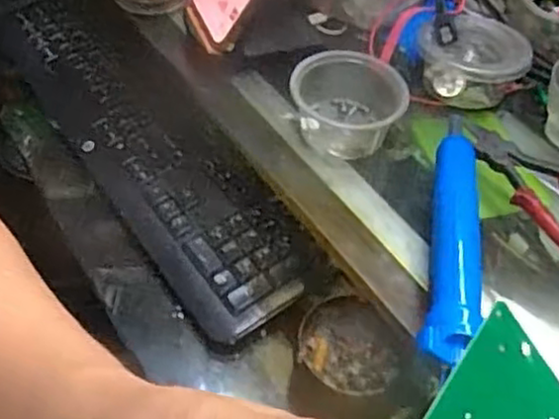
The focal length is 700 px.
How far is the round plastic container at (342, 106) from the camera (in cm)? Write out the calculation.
Edge pixels: (290, 98), (410, 98)
Real span ≈ 8.3 cm
Apparent span = 410 − 290 = 120 px
Distance from the camera = focal length × real span / apparent span = 700 × 8.3 / 120 = 48.4 cm
